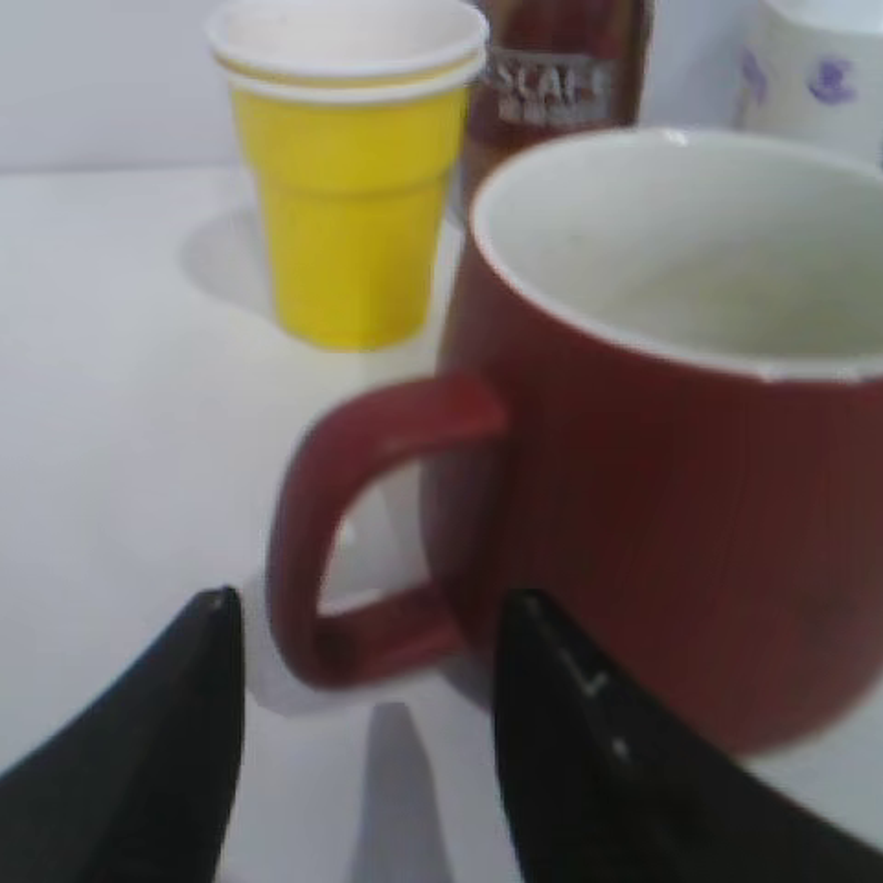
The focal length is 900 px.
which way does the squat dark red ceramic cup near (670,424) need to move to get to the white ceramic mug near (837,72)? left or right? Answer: right
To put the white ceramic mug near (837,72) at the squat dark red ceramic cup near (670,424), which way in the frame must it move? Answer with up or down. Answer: down
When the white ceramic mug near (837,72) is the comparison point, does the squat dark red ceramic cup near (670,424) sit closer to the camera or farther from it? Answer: closer
